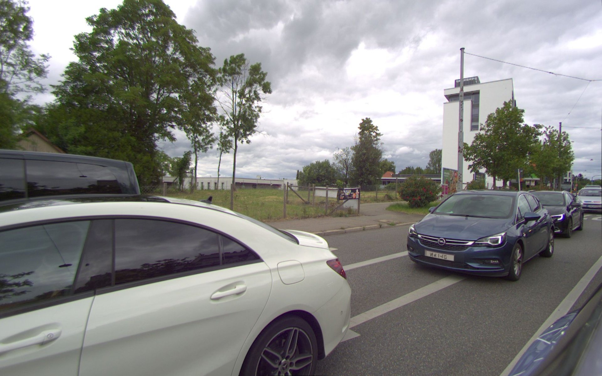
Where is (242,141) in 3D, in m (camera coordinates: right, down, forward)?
(-5.68, -4.34, 32.35)

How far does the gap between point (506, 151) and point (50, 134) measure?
108 ft

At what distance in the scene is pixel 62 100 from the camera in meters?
21.3

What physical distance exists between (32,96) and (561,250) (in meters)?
25.4

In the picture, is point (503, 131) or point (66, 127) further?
point (503, 131)

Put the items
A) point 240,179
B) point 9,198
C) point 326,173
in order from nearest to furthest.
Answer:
point 9,198
point 326,173
point 240,179

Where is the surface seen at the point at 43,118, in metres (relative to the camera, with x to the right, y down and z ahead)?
(-17.08, -4.24, 20.95)

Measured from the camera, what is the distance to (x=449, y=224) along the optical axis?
5.43m

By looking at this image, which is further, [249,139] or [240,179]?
[240,179]

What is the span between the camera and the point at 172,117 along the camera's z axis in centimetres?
2783

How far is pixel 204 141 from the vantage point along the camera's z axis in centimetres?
3829

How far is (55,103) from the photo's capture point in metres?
21.7

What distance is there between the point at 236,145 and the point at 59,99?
15.4m

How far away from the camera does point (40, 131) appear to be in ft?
65.1

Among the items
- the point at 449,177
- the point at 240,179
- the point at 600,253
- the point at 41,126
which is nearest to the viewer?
the point at 600,253

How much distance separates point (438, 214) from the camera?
19.6ft

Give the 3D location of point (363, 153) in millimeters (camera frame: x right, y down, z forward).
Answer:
(12864, -5723, 60406)

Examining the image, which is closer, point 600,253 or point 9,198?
point 9,198

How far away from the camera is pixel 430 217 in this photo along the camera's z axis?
595 cm

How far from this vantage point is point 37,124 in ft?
64.8

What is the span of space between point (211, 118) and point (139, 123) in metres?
6.50

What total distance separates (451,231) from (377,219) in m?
7.89

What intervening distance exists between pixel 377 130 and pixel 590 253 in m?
59.9
